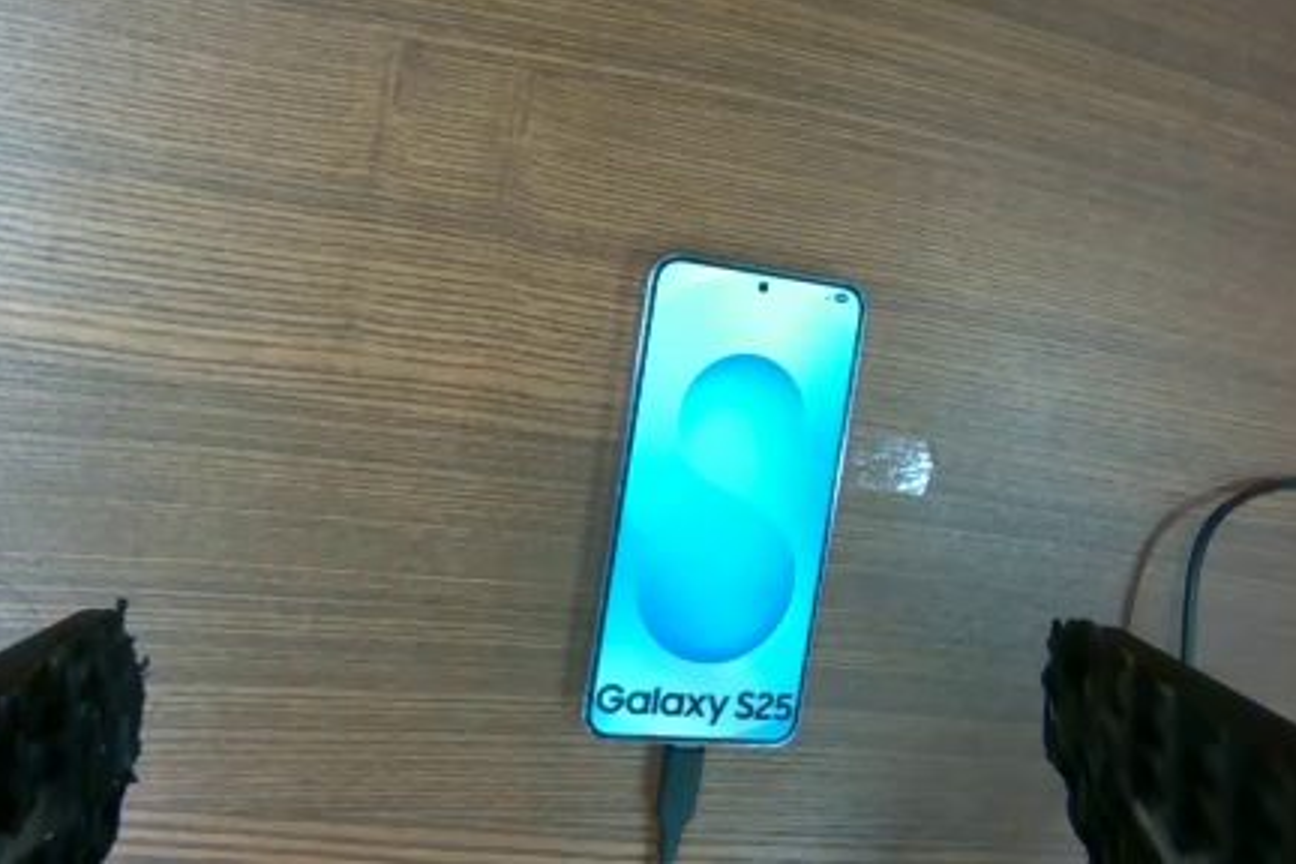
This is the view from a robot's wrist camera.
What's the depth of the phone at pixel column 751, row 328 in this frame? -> 0.294 meters
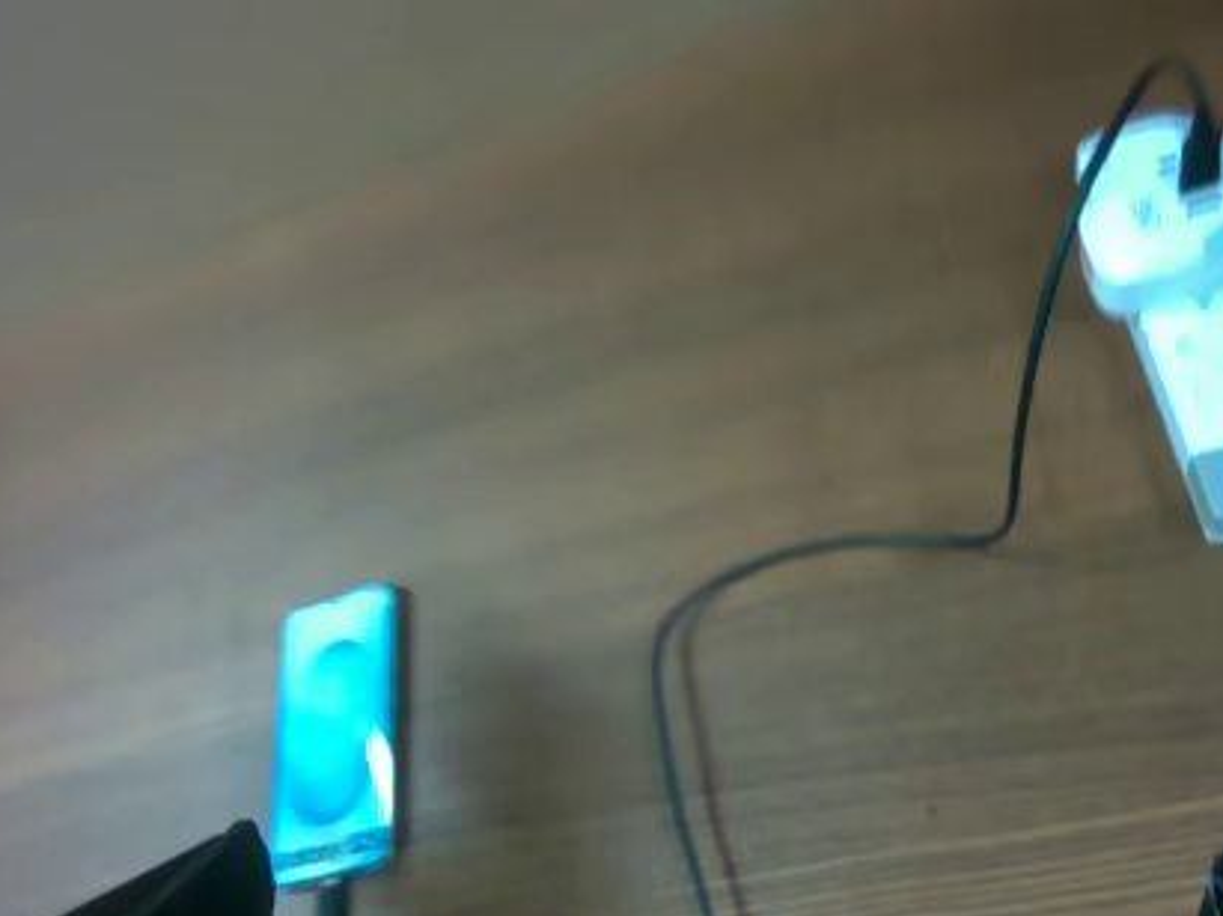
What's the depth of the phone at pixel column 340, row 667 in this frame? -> 0.489 meters
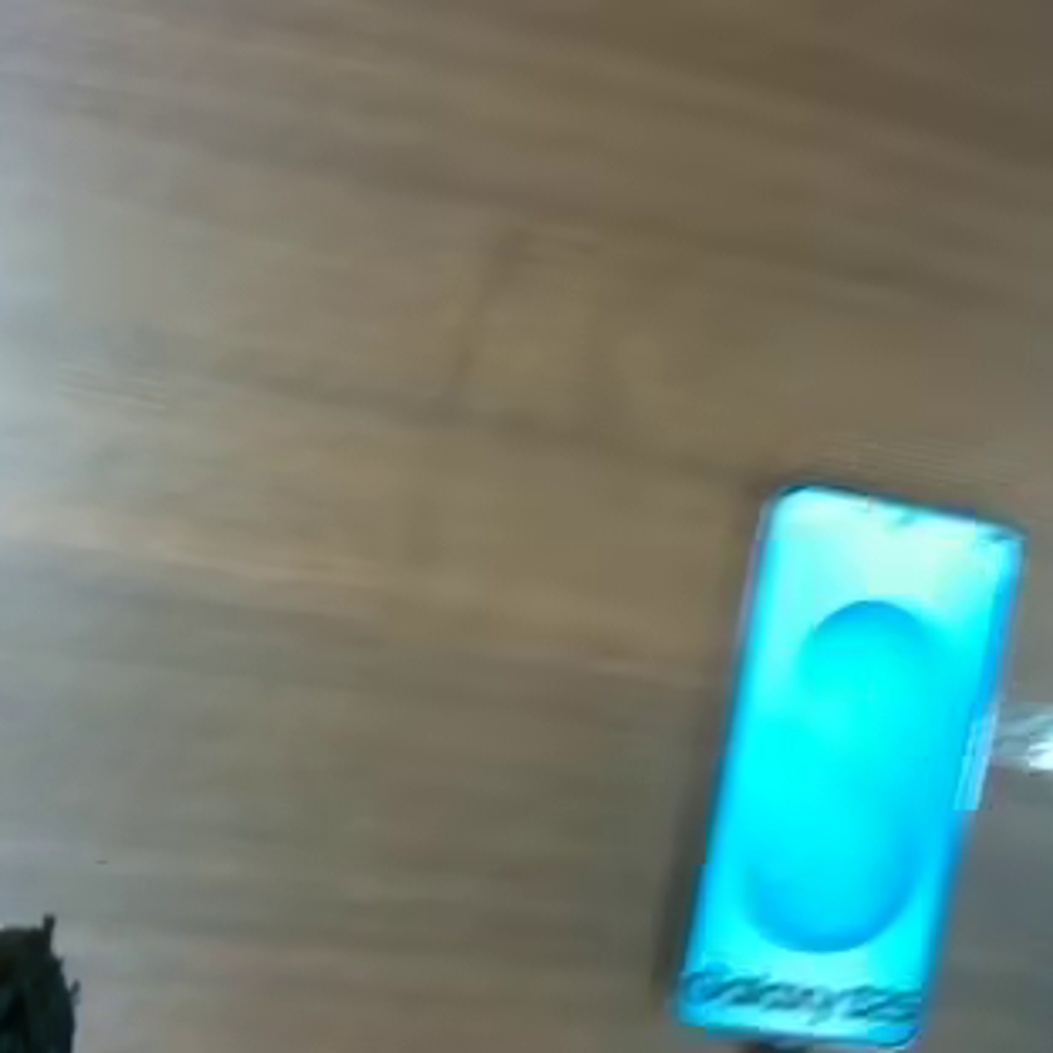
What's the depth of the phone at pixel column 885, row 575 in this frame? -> 0.284 meters
